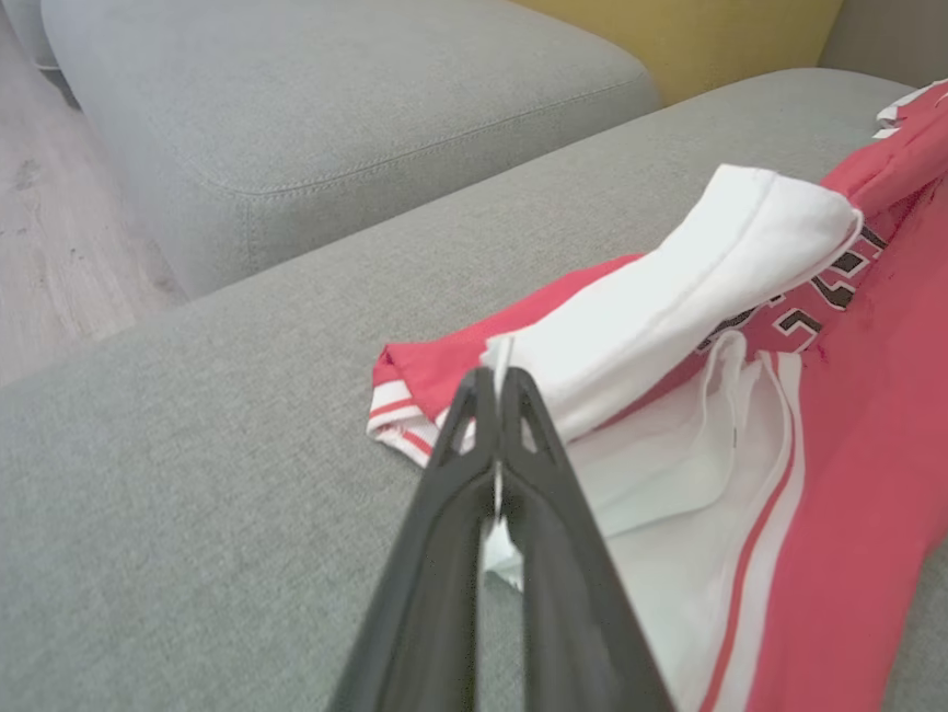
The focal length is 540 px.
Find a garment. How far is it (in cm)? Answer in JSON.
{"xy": [781, 423], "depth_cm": 19.3}
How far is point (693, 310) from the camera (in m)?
0.14
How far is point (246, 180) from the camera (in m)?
0.43
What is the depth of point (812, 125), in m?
0.42
